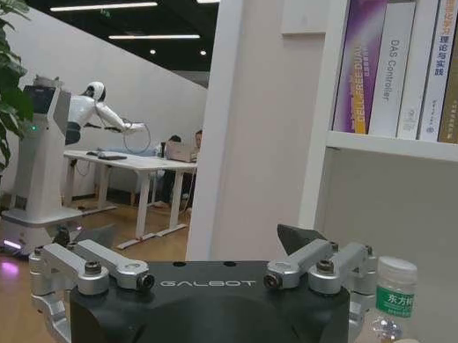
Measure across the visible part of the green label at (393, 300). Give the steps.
True size ~ 2.7 cm
Edges: (390, 314), (396, 292)
Size in the image = sqrt((396 - 390)**2 + (314 - 292)**2) = 23 px
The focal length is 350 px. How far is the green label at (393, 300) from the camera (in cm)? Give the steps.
Depth = focal length * true size / size in the image = 350 * 2.7 / 23 = 41.1 cm
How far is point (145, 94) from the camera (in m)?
4.991
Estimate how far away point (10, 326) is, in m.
1.712
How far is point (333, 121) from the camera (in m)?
0.457
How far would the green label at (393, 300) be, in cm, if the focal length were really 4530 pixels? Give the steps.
Depth = focal length * true size / size in the image = 4530 * 2.7 / 23 = 531.8 cm
